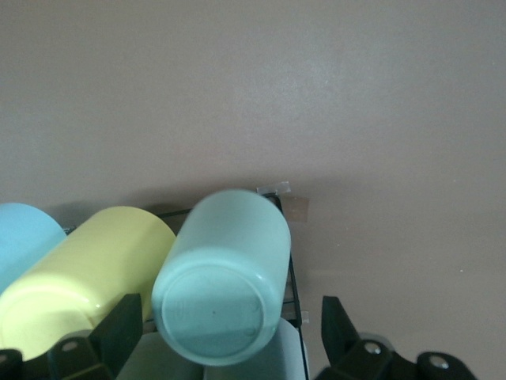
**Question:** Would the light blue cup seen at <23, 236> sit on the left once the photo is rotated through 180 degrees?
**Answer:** no

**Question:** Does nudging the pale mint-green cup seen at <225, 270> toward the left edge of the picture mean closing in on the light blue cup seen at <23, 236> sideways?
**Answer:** yes

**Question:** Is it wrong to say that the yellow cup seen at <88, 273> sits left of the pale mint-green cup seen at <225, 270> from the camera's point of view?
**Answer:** no

